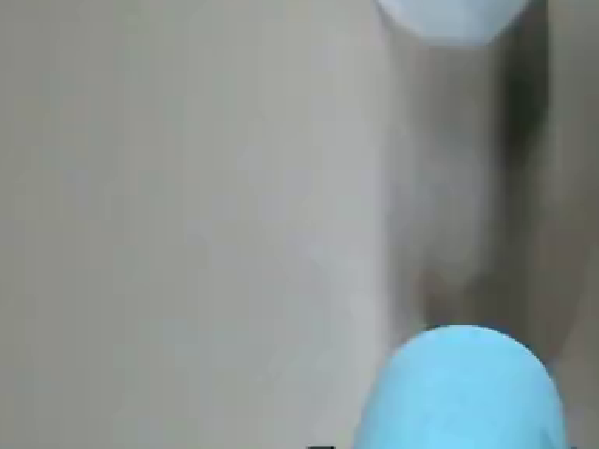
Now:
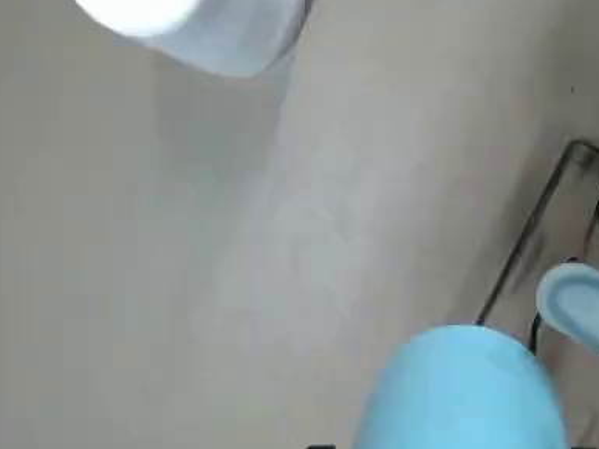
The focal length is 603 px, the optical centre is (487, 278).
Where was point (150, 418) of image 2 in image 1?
out of view
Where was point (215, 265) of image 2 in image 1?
[524, 269]
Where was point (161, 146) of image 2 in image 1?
[424, 152]
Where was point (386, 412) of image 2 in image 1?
moved
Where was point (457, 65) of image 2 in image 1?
out of view
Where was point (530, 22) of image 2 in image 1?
out of view
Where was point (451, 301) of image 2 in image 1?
out of view
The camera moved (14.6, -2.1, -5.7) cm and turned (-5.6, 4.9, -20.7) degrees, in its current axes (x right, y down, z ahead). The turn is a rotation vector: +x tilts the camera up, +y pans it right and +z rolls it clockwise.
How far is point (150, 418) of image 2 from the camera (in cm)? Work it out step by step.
In image 1: out of view, so can't triangulate
Estimated depth: about 34.6 cm
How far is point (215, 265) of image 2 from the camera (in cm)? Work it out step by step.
In image 1: (524, 269)
Lens distortion: small
Without the rotation = (524, 269) rotated by (5.6, -4.9, 20.7) degrees = (485, 216)
Shift in x = 485 - 215 = 270 px
Pixels from centre = 485 - 487 = -2 px
Depth = (focal length * move right - pixels from centre * move ahead) / shift = (603 * 14.6 - (-2) * (-5.7)) / 270 = (8803.8 - 11.4) / 270 = 8792.4 / 270 = 32.6 cm
